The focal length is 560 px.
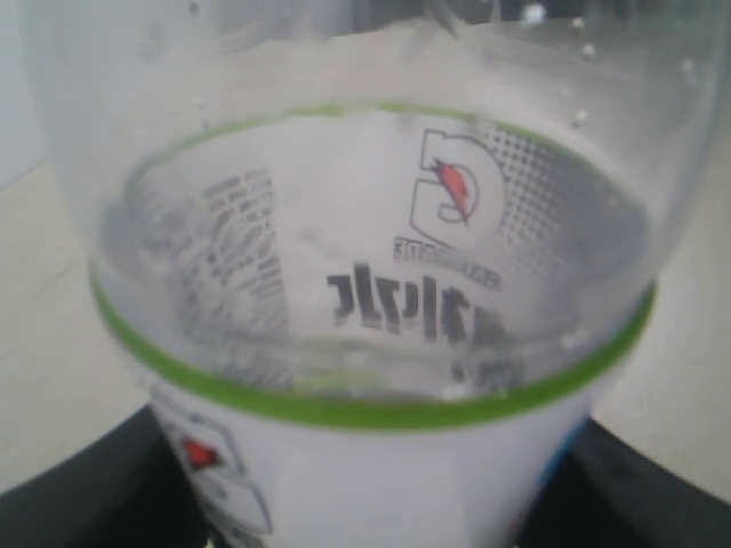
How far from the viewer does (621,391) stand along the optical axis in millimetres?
196

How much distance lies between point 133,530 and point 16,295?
27.0 centimetres

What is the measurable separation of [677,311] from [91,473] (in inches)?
8.63

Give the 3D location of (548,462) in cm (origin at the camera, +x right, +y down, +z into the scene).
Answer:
(2.8, 3.3, 8.6)

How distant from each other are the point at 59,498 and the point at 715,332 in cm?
22.2

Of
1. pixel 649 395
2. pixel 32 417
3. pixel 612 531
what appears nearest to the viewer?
pixel 612 531

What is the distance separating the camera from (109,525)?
0.061m

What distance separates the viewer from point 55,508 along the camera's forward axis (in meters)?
0.064

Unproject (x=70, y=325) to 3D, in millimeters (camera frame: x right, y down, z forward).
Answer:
(-136, 36, 263)

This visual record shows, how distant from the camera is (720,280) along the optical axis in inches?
9.29

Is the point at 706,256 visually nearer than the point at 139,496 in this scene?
No

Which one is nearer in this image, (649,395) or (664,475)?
(664,475)

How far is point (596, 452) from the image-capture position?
82mm

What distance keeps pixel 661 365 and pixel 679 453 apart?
37 mm

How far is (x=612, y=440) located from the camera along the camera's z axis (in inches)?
3.34

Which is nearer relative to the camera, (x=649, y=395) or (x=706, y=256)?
(x=649, y=395)

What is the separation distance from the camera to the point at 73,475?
0.073 m

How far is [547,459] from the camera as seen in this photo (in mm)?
87

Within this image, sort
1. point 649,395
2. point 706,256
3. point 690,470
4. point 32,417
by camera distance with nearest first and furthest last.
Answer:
point 690,470 → point 649,395 → point 32,417 → point 706,256

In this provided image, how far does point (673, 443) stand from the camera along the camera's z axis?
6.99 inches

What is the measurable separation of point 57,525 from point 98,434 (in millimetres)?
165

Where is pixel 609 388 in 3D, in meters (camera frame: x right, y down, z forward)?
(0.085, 0.048, 0.197)
